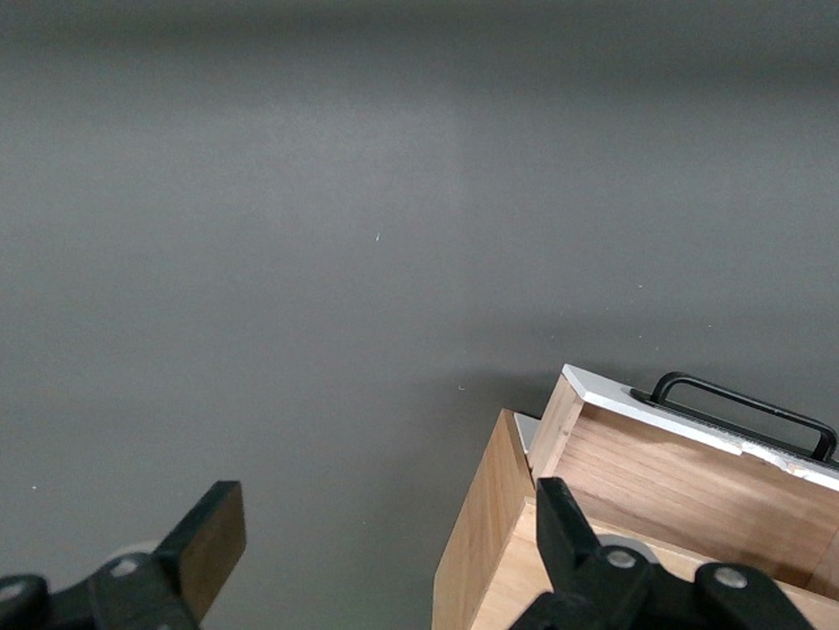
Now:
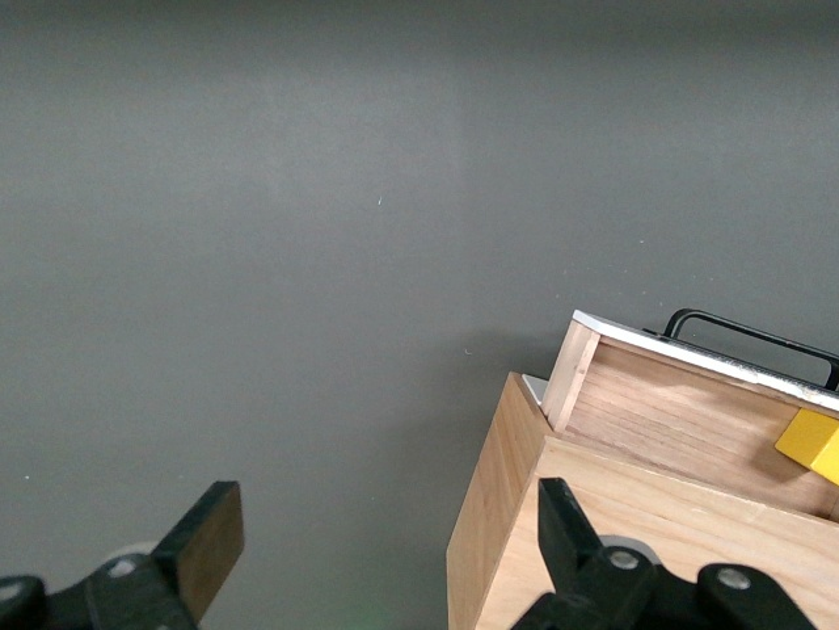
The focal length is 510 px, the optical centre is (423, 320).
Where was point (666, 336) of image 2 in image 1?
[653, 400]
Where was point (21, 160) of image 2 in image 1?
[26, 186]
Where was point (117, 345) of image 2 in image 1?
[118, 368]
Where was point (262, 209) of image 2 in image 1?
[261, 241]
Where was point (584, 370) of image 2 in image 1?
[568, 432]
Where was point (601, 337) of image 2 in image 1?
[585, 403]
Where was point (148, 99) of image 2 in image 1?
[150, 128]
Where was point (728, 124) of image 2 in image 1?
[734, 171]
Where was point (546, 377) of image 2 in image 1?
[537, 415]
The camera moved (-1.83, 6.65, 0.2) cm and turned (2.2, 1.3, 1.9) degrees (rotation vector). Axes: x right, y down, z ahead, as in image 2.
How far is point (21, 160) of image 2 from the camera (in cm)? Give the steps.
In image 1: (26, 186)
Lens distortion: small
With the camera's turn undone = (26, 186) rotated by (-2.2, -1.3, -1.9) degrees = (7, 218)
Disparity in y = 218 - 160 = 58 px
Pixels from centre = 218 - 320 = -102 px
Depth = (focal length * move down - pixels from centre * move ahead) / disparity = (510 * 6.65 - (-102) * 0.2) / 58 = (3391.5 - (-20.4)) / 58 = 3411.9 / 58 = 58.8 cm
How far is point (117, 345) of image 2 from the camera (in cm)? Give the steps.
In image 1: (118, 368)
Lens distortion: small
With the camera's turn undone = (118, 368) rotated by (-2.2, -1.3, -1.9) degrees = (103, 399)
Disparity in y = 399 - 345 = 54 px
Pixels from centre = 399 - 320 = 79 px
Depth = (focal length * move down - pixels from centre * move ahead) / disparity = (510 * 6.65 - 79 * 0.2) / 54 = (3391.5 - 15.8) / 54 = 3375.7 / 54 = 62.5 cm
